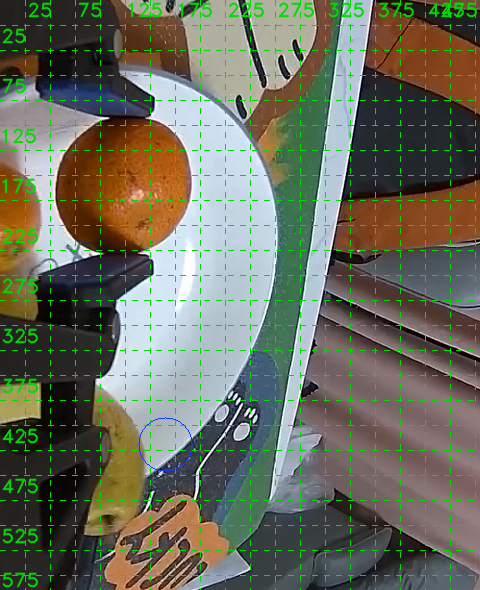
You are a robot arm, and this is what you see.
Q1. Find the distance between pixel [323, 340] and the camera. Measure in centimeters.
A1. 185.5

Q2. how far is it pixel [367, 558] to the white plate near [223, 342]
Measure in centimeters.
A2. 188.3

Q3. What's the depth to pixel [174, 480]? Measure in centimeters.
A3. 37.6

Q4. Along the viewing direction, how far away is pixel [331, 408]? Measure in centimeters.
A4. 196.0

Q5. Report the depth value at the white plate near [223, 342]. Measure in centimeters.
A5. 29.4

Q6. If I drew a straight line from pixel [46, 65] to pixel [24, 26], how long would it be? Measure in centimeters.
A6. 2.8

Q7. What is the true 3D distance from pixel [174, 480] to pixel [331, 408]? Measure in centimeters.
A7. 165.2

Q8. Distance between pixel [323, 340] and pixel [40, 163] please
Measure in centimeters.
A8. 170.9

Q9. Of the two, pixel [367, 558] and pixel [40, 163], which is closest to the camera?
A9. pixel [40, 163]

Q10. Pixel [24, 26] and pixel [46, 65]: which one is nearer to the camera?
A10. pixel [24, 26]

